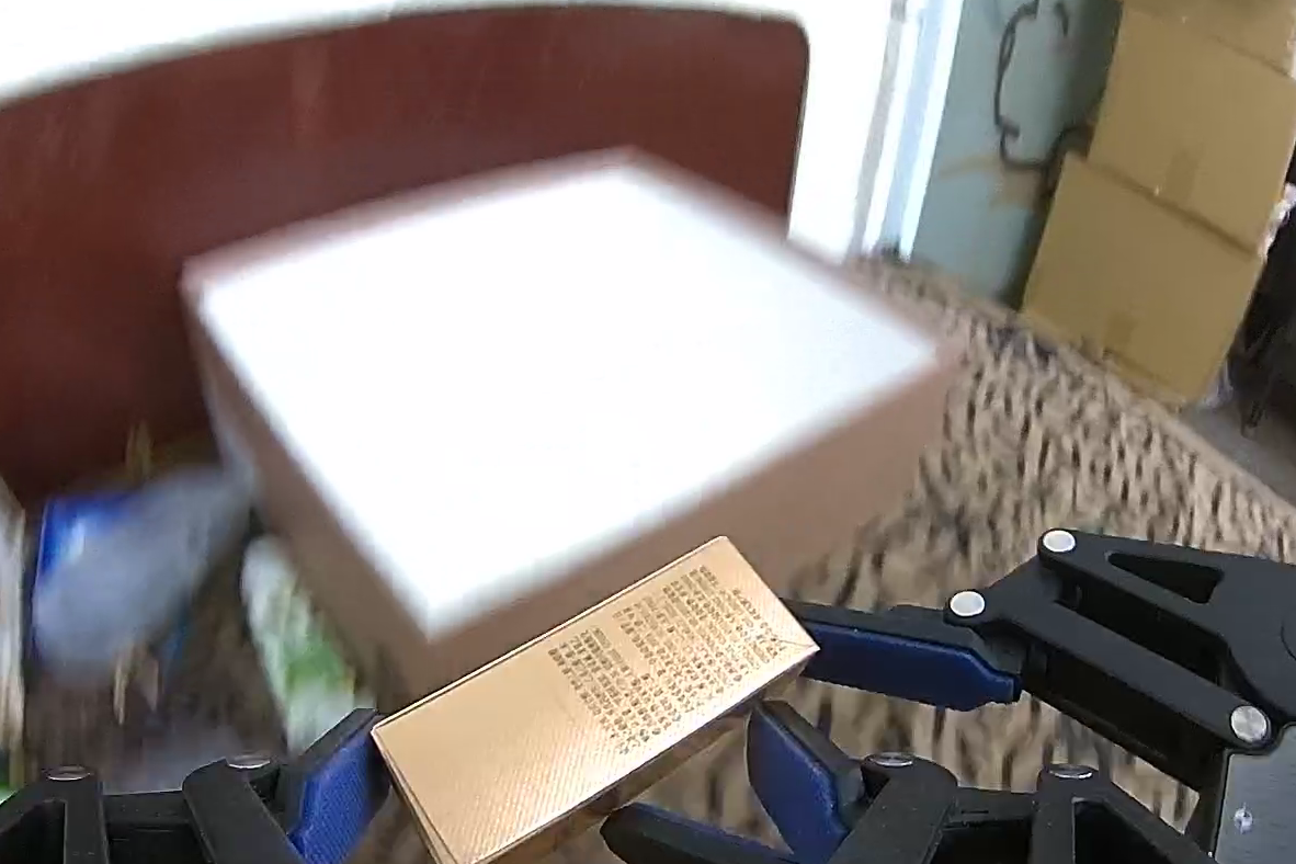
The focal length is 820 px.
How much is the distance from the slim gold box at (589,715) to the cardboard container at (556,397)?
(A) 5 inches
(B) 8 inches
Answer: (B)
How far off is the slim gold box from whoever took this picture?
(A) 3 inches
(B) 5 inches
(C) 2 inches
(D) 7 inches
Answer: (B)
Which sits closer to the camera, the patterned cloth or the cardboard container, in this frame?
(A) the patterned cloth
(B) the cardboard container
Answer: (B)
